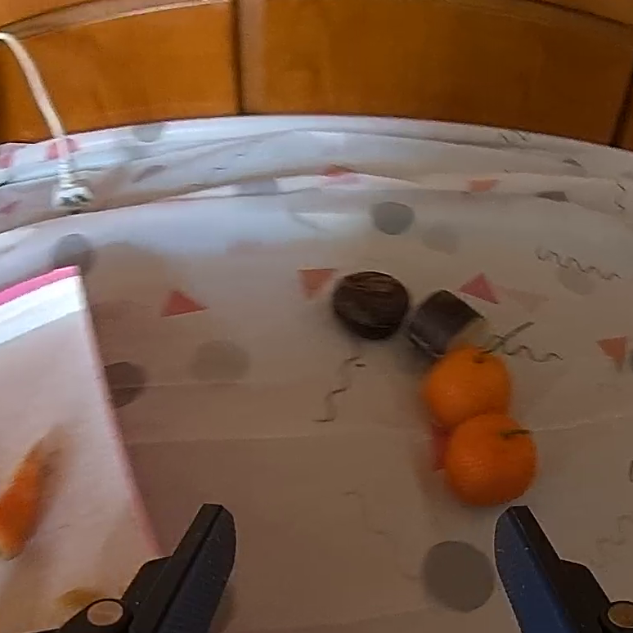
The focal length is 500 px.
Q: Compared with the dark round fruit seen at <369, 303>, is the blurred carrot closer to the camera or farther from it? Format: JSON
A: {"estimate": "closer"}
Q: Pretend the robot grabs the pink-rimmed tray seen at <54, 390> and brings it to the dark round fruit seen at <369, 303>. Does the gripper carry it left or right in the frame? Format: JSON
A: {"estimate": "right"}
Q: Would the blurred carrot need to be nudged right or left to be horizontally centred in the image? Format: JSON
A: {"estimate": "right"}
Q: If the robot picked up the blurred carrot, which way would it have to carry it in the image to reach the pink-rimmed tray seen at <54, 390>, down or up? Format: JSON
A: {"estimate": "up"}
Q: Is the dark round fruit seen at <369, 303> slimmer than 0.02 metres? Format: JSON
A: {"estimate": false}
